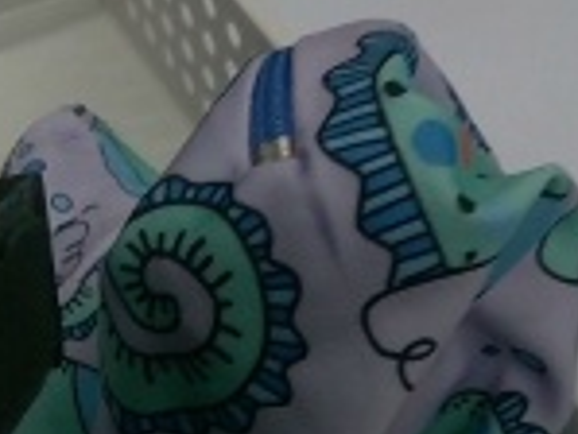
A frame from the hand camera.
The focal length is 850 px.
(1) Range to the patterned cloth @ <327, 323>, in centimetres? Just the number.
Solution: 10.3
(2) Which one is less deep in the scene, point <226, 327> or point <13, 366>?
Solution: point <13, 366>
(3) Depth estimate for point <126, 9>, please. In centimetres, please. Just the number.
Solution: 33.5
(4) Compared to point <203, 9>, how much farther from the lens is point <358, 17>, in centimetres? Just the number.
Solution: 10.6
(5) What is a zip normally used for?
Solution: It is used to open and close things such as bags, pouches or clothes.
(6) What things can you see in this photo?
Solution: A crumpled patterned cloth item, a pale surface with rows of holes behind it, and a dark object at the left edge.
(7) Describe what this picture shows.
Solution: A close view of crumpled lilac fabric with green and blue doodle-like shapes outlined in black, in front of a pale surface with holes in it.
